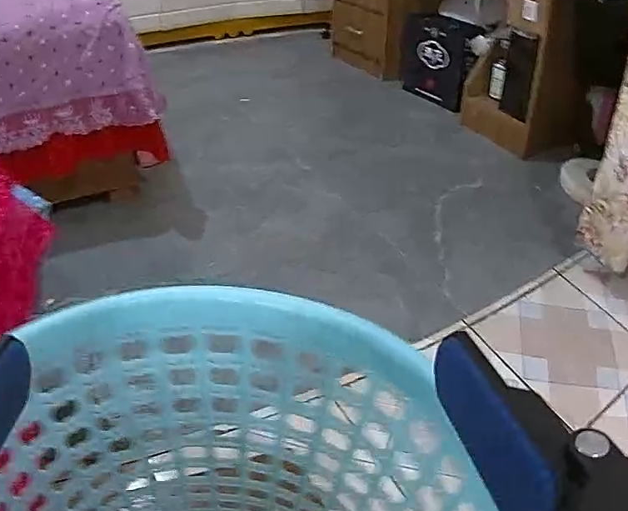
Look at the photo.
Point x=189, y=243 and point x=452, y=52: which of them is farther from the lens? point x=452, y=52
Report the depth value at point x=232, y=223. 1164 mm
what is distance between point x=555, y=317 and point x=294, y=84 1360 mm
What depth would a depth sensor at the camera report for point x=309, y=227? 1168 mm
